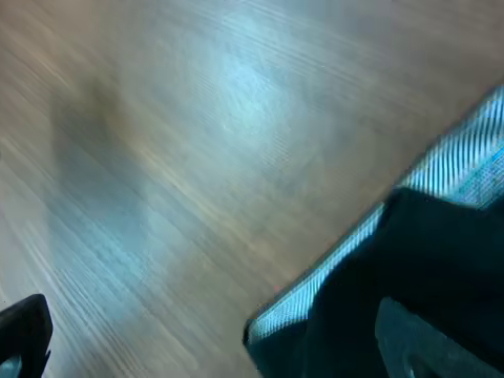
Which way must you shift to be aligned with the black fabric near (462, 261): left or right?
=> Looks like right.
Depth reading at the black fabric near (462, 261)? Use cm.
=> Close to 15.9 centimeters.
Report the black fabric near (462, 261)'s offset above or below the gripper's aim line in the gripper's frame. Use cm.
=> Move the gripper 2.6 centimeters down.
